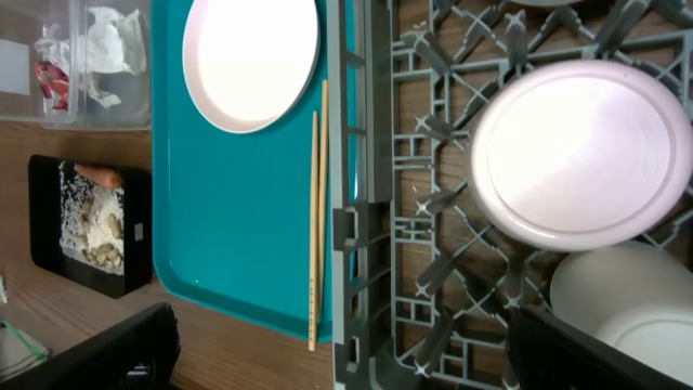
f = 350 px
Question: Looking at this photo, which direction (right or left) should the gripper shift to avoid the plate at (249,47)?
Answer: right

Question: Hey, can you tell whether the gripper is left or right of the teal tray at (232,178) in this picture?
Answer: right

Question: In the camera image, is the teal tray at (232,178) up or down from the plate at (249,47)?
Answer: down

